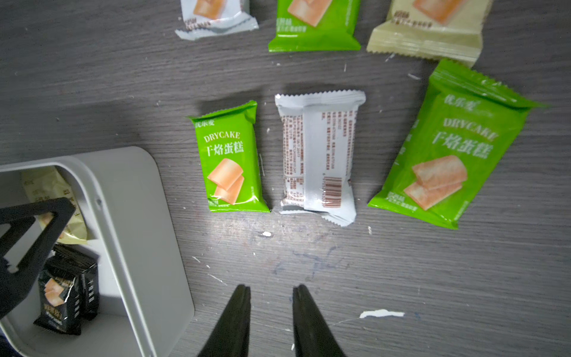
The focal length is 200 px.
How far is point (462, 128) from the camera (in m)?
0.109
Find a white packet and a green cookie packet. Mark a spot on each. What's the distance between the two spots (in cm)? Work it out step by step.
White packet: pixel (318, 115), depth: about 12.4 cm
Green cookie packet: pixel (316, 24), depth: about 11.2 cm
Offset in the image plane: about 4.4 cm
Depth offset = 12.4 - 11.2 = 1.2 cm
Straight-line distance = sqrt(offset in the image plane^2 + depth offset^2) = sqrt(4.4^2 + 1.2^2) = 4.6 cm
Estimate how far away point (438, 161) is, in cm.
11.6
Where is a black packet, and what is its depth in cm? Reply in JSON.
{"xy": [78, 259], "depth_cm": 22.0}
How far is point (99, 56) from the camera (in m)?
0.167
